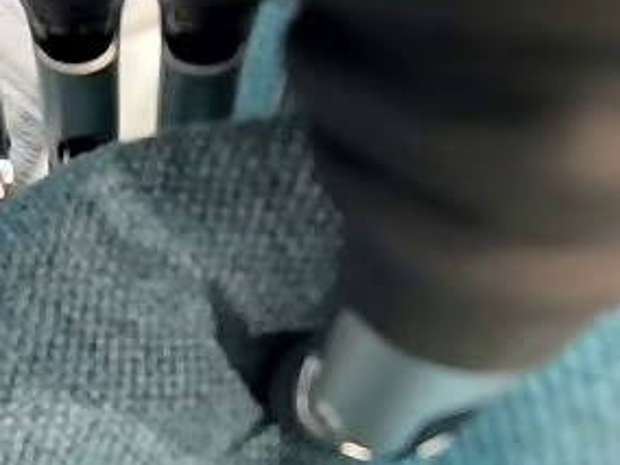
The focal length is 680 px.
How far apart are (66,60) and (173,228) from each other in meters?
0.06

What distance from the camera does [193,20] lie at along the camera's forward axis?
0.359 feet

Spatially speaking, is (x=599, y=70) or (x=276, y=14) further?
(x=276, y=14)

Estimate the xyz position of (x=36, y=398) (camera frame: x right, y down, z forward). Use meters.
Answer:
(-0.038, 0.023, 0.088)

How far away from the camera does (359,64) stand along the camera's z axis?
0.06m

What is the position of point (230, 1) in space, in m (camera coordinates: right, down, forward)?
(-0.012, -0.033, 0.101)

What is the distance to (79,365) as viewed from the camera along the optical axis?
3.53 inches

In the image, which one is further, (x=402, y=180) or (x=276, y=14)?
(x=276, y=14)

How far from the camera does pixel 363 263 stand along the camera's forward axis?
0.07 metres

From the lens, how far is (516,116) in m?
0.05

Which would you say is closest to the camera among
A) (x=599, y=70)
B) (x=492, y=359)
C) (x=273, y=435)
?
(x=599, y=70)

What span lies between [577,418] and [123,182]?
73 millimetres

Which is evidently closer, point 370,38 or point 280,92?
point 370,38

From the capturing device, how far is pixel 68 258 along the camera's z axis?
0.09 meters

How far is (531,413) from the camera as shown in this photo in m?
0.10

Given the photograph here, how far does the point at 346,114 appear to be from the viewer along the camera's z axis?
0.210 ft

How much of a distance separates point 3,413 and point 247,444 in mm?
35

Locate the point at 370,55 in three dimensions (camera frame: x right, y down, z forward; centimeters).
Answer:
(0.4, -1.4, 5.9)

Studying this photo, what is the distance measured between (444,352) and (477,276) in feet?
0.04

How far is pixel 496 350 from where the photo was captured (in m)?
0.07

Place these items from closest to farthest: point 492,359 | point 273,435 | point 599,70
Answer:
point 599,70
point 492,359
point 273,435

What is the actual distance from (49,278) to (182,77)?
4.9cm
